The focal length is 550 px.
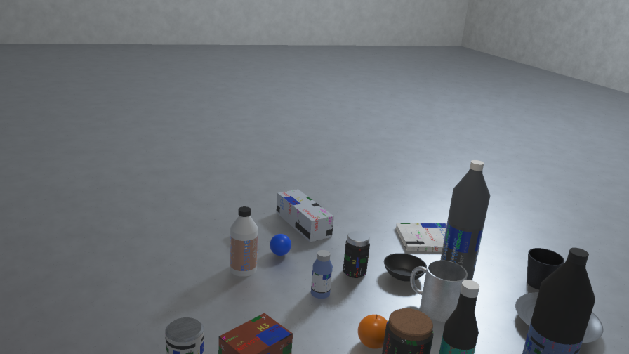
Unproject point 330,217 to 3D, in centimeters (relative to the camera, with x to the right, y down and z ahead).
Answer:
(4.4, 11.2, 152.2)

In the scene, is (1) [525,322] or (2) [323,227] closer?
(1) [525,322]

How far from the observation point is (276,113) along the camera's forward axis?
2.688m

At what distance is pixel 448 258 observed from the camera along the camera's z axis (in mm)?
1363

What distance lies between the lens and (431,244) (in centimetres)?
152.3

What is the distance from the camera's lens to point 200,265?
1.366m

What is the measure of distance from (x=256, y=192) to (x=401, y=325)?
905 millimetres

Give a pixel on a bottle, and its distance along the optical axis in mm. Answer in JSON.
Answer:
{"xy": [467, 219], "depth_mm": 1306}

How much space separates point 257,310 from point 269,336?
0.601 feet

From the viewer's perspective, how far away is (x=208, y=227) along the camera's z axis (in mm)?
1556

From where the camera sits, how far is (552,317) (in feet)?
3.047

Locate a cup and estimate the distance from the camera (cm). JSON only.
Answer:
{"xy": [541, 269], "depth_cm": 134.4}

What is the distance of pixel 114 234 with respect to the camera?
1.482m

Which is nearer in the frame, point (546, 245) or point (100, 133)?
point (546, 245)

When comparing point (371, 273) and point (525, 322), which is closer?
point (525, 322)

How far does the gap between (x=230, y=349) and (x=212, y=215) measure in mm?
669

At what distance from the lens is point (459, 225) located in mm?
1320

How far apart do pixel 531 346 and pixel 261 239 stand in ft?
2.511

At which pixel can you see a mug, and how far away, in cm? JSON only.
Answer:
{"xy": [439, 290], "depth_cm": 119.9}

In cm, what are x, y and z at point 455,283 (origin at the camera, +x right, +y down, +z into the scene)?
(30.6, 23.1, 118.7)
